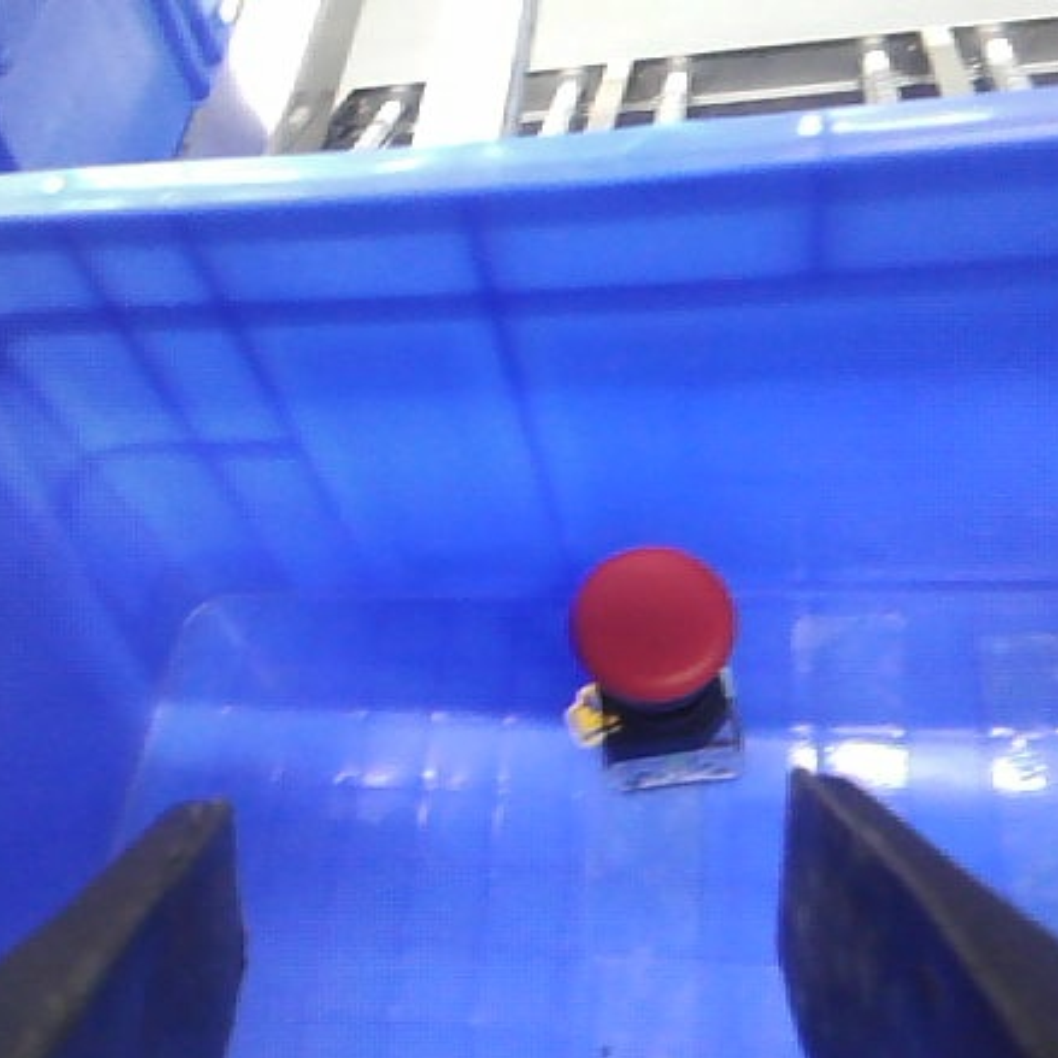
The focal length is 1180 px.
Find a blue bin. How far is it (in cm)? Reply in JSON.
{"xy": [150, 488], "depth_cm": 33.1}
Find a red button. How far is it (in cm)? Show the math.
Position in the image: (654, 620)
Edge pixels: (572, 626), (733, 626)
Apparent size = 733 − 572 = 161 px
True size ≈ 3.6 cm
Distance = focal length × true size ÷ apparent size = 1180 × 3.6 ÷ 161 = 26.4 cm
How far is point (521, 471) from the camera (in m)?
0.304
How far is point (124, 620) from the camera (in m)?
0.345
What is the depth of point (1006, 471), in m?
0.281
